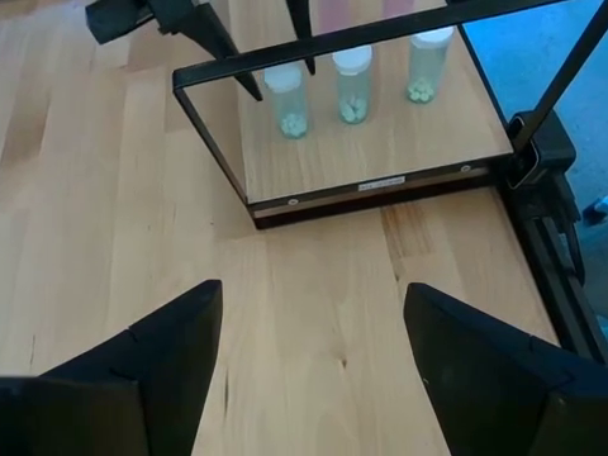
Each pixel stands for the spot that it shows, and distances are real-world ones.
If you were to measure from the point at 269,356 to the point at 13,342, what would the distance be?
223 millimetres

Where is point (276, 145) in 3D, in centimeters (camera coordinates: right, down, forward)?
(-2.3, -6.7, 33.1)

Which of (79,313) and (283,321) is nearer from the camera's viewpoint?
(283,321)

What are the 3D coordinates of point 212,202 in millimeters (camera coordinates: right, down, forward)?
(-84, -24, 369)

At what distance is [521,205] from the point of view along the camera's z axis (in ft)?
1.07

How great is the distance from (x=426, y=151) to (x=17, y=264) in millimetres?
374

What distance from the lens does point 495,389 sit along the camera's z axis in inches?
2.75

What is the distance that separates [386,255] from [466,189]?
87 millimetres

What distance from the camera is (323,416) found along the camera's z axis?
0.28 meters

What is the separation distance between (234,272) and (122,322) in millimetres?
102

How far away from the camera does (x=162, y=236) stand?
360mm

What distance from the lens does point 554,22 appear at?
1358 millimetres

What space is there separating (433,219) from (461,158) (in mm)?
55

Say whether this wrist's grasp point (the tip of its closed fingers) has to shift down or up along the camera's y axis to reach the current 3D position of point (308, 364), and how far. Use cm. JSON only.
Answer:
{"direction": "down", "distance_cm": 7.9}

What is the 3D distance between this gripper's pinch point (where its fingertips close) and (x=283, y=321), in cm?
21.2

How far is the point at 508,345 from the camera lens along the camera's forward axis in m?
0.07

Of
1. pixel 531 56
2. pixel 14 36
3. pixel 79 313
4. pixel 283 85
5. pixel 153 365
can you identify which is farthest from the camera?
pixel 531 56

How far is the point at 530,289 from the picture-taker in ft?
1.01

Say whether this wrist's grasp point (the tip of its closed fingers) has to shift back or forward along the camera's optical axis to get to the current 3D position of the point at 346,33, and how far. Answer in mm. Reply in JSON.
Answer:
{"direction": "forward", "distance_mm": 75}

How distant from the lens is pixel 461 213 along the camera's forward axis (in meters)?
0.34

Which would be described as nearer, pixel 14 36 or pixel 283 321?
pixel 283 321

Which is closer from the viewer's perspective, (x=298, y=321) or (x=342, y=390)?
(x=342, y=390)

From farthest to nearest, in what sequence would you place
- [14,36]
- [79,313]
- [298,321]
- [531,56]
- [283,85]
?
[531,56], [14,36], [79,313], [298,321], [283,85]

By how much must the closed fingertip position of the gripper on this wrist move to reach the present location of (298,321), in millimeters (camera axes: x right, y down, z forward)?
(-8, 51, 204)

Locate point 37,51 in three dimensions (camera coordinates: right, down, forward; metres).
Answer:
(-0.338, -0.224, 0.496)

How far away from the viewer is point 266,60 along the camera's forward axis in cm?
18.5

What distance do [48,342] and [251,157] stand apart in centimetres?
23.0
